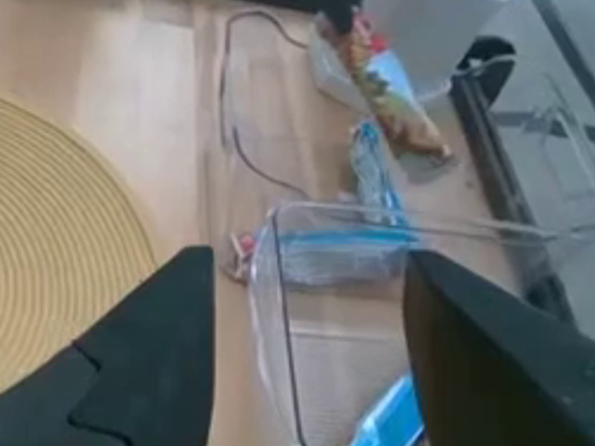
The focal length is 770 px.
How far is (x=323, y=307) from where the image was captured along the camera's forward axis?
0.515 meters

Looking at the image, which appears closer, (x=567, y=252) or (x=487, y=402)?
(x=487, y=402)

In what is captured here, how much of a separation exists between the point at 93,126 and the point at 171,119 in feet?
0.204

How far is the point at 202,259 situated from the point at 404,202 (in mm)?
513

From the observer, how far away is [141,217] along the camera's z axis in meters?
0.512

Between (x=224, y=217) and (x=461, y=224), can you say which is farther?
(x=461, y=224)

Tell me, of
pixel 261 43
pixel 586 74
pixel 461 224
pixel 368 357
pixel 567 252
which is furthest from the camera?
pixel 586 74

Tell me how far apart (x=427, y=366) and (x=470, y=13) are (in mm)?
532

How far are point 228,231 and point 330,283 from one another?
78 mm

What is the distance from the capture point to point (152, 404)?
6.9cm

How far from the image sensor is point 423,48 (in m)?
0.610

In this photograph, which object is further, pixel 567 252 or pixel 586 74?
pixel 586 74

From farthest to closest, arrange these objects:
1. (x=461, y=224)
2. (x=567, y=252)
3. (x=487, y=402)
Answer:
1. (x=461, y=224)
2. (x=567, y=252)
3. (x=487, y=402)

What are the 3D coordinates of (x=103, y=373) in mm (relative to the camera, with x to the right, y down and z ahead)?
(-18, 14, 70)

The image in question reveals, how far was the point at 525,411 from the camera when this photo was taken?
0.242 feet

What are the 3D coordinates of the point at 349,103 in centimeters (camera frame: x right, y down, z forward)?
(4.3, -10.3, 66.0)

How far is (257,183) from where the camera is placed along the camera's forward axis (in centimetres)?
57.0

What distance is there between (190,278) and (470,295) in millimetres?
34

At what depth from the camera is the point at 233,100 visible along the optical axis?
622 millimetres

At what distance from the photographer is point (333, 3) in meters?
0.475

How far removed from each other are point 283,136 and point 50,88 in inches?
7.25

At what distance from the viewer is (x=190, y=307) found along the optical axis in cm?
8.8

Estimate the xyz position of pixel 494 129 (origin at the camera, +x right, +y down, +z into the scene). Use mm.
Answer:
(167, -81, 672)
